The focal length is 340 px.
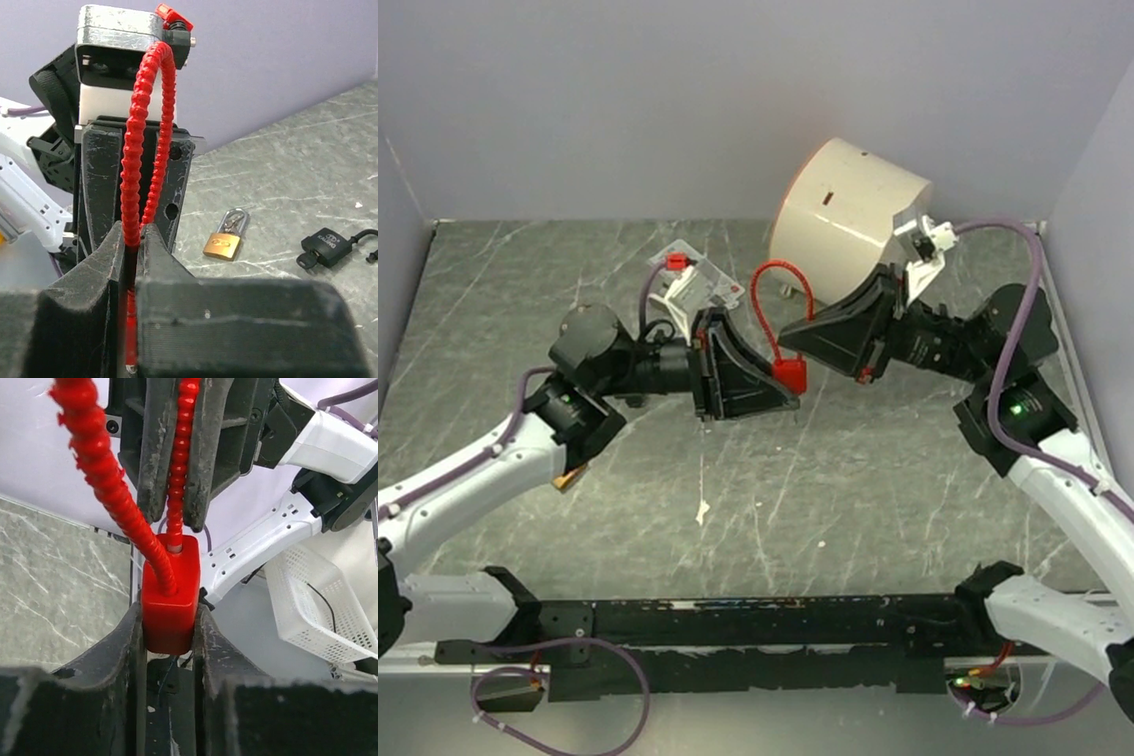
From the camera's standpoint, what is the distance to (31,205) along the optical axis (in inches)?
19.61

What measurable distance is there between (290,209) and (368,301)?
20.7 centimetres

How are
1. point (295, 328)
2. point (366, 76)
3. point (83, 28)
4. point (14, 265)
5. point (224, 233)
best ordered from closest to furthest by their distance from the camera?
point (295, 328) → point (83, 28) → point (224, 233) → point (14, 265) → point (366, 76)

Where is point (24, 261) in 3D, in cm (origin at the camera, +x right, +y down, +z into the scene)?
(-39.2, 17.2, 77.6)

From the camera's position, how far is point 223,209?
2.303 feet

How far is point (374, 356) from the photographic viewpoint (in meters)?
0.44

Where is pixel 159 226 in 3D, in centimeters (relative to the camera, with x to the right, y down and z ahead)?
(-1.7, 2.1, 19.0)

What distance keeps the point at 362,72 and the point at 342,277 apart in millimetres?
586

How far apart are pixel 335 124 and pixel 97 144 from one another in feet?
2.35

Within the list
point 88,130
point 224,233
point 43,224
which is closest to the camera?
point 88,130

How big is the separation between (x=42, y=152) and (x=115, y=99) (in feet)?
0.53

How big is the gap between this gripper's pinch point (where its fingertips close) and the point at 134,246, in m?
0.04

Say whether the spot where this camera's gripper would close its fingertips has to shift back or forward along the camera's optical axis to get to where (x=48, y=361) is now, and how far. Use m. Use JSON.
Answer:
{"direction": "back", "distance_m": 0.112}

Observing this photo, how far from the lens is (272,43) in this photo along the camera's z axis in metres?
0.78

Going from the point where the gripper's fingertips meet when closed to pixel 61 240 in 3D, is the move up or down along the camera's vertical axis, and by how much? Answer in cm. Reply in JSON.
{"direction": "down", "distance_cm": 6.5}

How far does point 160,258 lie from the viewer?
10.0cm

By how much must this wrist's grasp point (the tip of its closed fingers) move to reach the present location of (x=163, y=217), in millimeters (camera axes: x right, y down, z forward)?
(7, -2, 43)

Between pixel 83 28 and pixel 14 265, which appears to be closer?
pixel 83 28

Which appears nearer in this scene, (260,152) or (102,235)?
(102,235)

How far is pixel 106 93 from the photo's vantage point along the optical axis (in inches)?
7.40

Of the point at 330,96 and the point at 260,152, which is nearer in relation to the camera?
the point at 260,152

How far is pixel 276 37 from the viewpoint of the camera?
2.530 ft

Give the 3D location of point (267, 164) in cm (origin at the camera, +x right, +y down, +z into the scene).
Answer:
(16.6, -5.2, 76.0)

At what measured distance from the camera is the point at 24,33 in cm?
63.5

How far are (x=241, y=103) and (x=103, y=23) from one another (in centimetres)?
71.5

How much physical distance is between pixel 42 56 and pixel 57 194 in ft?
1.14

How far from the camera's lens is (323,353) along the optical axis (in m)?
0.03
